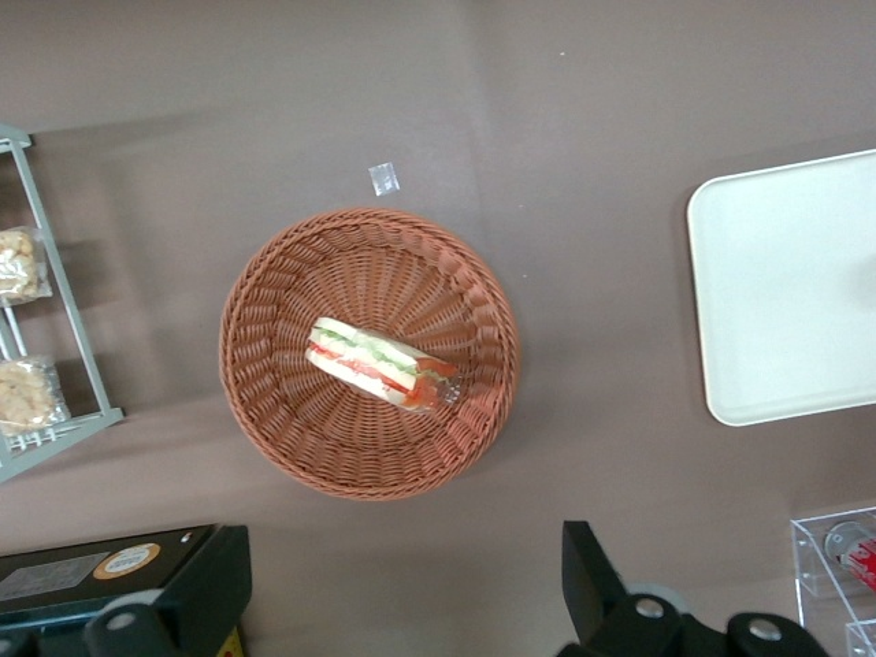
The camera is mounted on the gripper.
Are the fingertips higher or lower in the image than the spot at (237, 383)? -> lower
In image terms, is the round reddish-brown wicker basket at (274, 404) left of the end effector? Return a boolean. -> true
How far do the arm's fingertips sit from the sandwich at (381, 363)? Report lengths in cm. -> 31.8cm
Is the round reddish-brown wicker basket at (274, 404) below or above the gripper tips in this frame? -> above
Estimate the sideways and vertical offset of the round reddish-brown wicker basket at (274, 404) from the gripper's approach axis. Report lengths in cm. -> 16.4cm left, then 8.6cm down
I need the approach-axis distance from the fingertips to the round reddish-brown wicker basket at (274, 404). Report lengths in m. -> 0.394m
